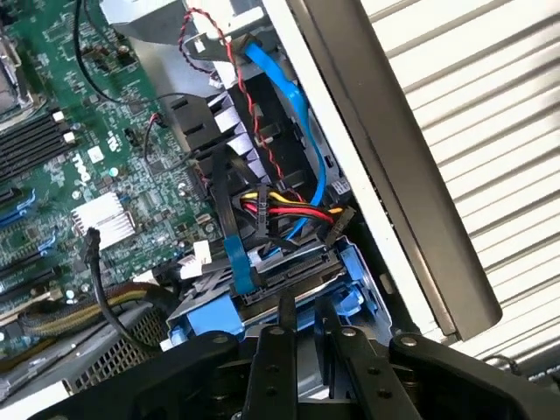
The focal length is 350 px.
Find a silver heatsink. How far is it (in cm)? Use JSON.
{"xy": [103, 213], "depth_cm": 31.8}
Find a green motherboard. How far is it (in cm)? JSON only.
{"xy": [106, 164], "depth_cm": 32.5}
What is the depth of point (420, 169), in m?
0.176
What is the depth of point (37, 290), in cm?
31.9
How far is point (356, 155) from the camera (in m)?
0.175
